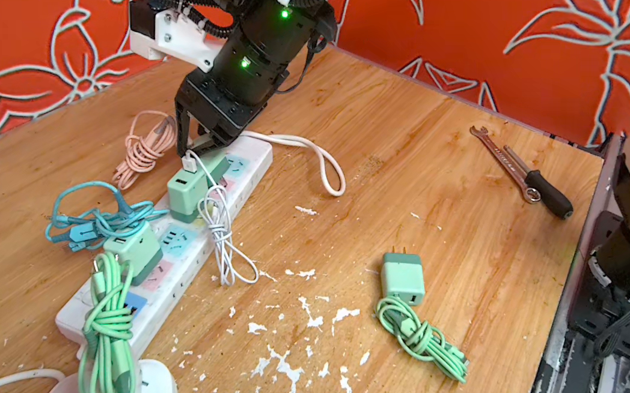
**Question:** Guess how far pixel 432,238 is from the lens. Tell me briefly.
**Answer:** The camera is 19 inches from pixel 432,238.

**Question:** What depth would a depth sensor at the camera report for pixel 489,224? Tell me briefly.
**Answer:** About 20 inches from the camera.

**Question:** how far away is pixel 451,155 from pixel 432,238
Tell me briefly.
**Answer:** My estimate is 7 inches.

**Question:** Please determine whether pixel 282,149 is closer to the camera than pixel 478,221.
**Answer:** No

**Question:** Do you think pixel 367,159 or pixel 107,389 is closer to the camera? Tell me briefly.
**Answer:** Pixel 107,389 sits closer.

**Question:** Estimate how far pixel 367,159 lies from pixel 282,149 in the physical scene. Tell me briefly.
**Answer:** It's about 5 inches.

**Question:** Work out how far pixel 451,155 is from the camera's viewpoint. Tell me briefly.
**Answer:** Pixel 451,155 sits about 24 inches away.

